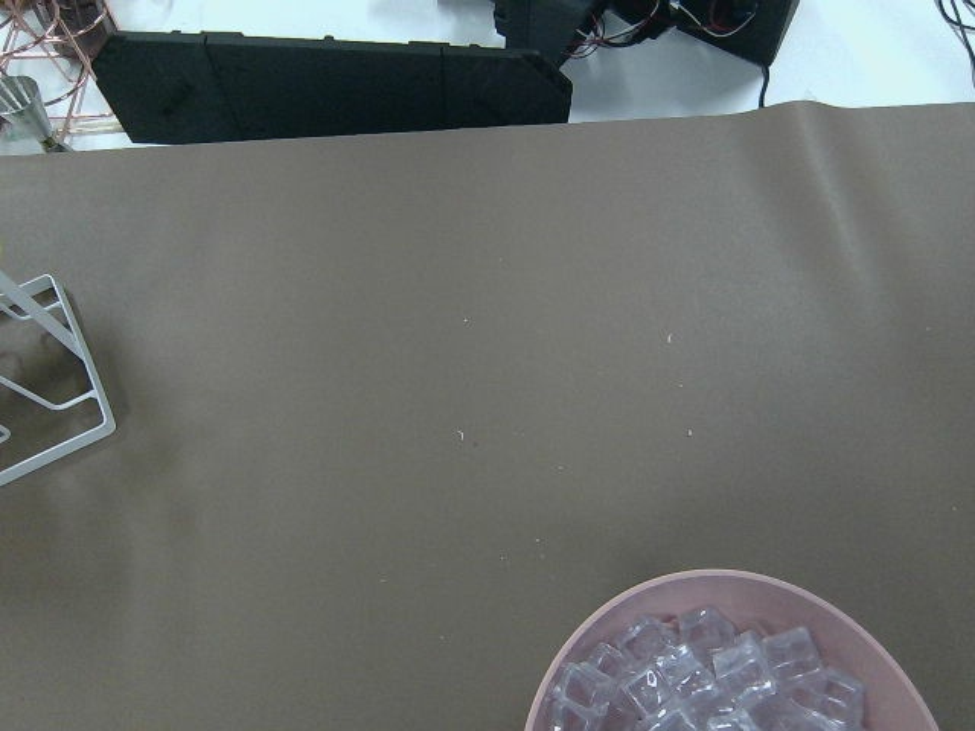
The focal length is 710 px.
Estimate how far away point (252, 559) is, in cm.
44.0
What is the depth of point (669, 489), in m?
0.46
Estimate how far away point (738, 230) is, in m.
0.55
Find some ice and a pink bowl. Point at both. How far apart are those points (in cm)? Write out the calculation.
Ice: pixel (706, 628), depth ≈ 38.3 cm
Pink bowl: pixel (759, 602), depth ≈ 36.8 cm
Gap across the image ≈ 3.0 cm
Depth gap = 38.3 − 36.8 = 1.5 cm
Straight-line distance = √(gap across the image² + depth gap²) = √(3.0² + 1.5²) = 3.4 cm
